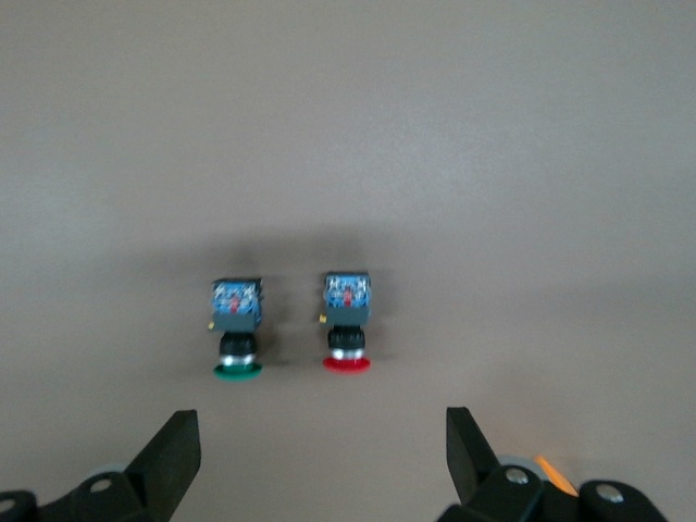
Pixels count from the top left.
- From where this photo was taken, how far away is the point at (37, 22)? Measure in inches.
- 12.8 inches.
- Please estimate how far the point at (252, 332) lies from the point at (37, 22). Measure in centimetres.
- 29.5 centimetres.
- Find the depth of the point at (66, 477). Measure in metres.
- 0.376 metres.
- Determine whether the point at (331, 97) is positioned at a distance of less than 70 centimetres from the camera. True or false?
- True.
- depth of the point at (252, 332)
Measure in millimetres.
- 351 millimetres.
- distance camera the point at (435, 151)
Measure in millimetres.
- 335 millimetres.
